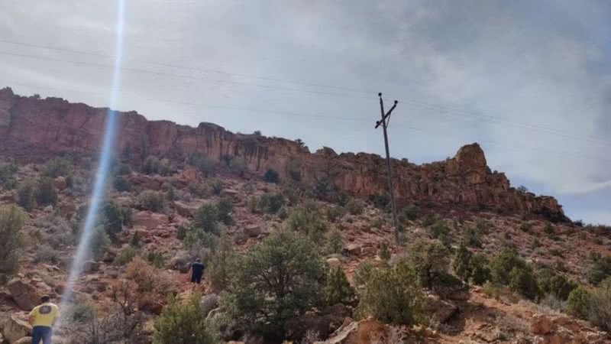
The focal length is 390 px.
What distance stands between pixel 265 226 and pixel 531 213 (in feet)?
127

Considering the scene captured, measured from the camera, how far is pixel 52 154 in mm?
40781

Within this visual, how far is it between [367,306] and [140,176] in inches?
1288

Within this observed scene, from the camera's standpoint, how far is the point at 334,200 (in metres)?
39.9

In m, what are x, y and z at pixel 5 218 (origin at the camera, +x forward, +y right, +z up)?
(12.33, -9.46, -1.46)

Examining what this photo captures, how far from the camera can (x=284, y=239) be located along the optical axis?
10320 millimetres

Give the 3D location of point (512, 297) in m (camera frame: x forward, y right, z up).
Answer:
(10.47, 5.53, -3.37)

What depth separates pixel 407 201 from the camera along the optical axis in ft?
153

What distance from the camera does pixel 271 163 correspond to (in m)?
48.6

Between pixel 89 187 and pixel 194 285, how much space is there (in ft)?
73.2

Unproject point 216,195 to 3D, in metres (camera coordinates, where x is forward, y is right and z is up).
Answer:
(34.88, -7.94, -2.08)

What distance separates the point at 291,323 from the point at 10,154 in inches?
1636

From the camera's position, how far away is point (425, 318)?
7746 mm

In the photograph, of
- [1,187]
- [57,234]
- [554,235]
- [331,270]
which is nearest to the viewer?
[331,270]

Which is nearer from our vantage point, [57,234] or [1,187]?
[57,234]

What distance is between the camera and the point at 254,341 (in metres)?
8.40

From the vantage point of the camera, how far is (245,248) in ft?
61.1

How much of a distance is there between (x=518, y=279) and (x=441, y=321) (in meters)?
5.15

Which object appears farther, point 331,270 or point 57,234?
point 57,234

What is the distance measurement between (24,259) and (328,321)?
11900 mm

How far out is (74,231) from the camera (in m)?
19.3

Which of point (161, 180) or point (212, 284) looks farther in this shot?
point (161, 180)

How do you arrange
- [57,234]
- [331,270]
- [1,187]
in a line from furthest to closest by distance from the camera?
1. [1,187]
2. [57,234]
3. [331,270]
